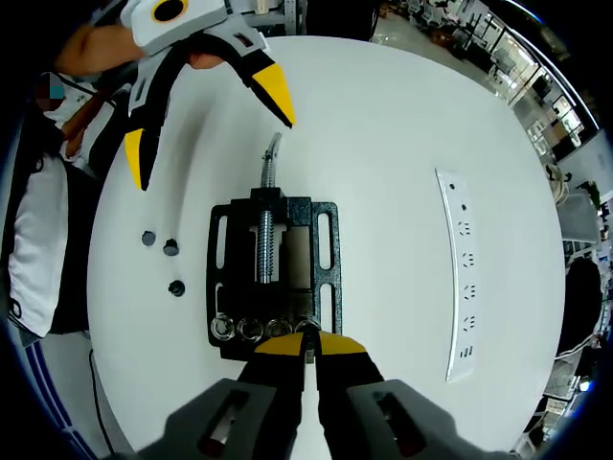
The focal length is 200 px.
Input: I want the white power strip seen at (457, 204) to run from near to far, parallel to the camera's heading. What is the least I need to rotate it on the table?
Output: 4°.
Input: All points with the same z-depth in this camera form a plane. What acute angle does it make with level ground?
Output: 15°.
